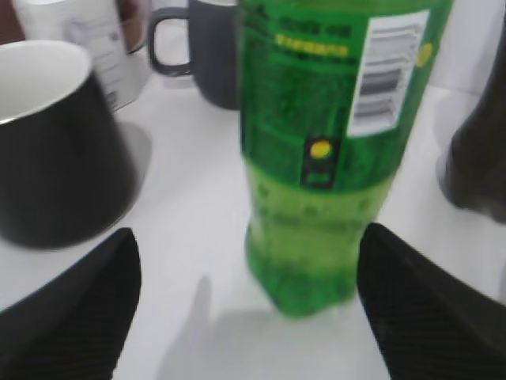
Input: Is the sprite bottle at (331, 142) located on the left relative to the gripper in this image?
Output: No.
